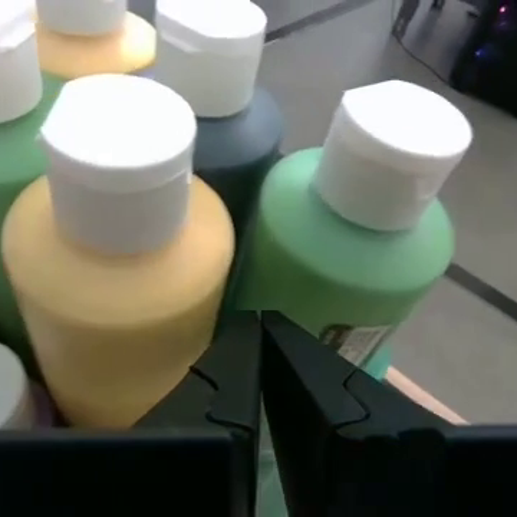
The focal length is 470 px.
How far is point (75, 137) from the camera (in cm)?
7.1
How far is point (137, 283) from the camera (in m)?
0.086
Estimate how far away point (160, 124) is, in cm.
7.6
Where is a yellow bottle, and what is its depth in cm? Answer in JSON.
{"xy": [119, 229], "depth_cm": 7.9}
